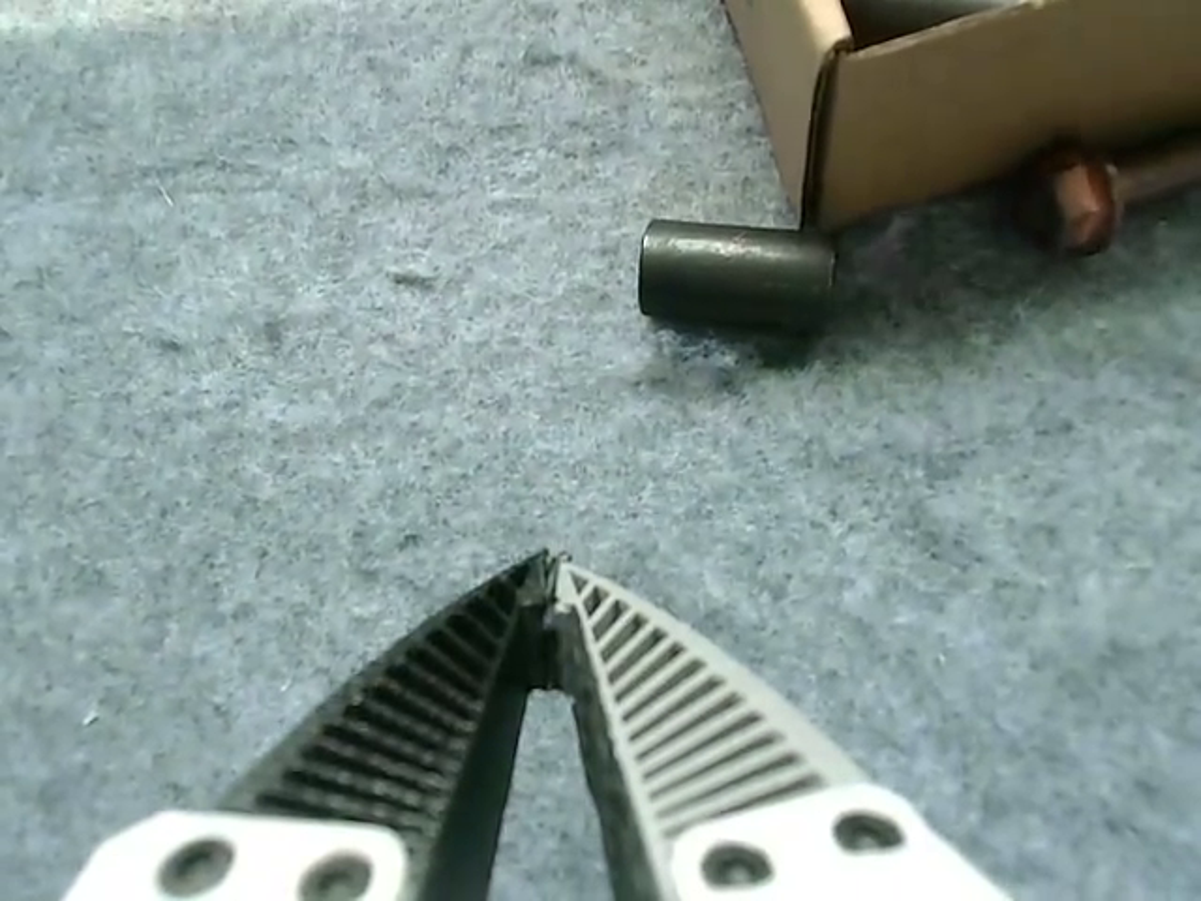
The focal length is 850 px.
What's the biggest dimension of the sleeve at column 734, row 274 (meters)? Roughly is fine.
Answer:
approximately 0.03 m
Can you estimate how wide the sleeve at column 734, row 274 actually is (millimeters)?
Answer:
approximately 17 mm
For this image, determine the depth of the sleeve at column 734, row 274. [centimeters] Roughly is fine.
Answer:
approximately 15 cm
